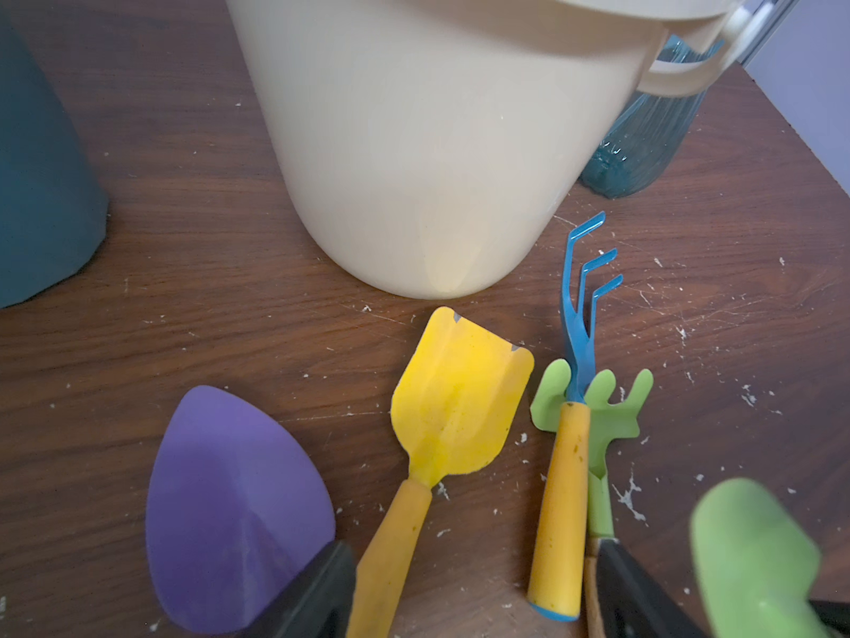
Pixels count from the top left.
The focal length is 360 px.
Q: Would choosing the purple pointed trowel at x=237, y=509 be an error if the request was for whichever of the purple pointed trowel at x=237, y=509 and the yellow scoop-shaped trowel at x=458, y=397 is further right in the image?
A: yes
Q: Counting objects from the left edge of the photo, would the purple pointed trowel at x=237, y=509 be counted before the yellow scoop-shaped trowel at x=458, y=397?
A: yes
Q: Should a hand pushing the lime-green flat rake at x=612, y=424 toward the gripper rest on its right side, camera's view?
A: yes
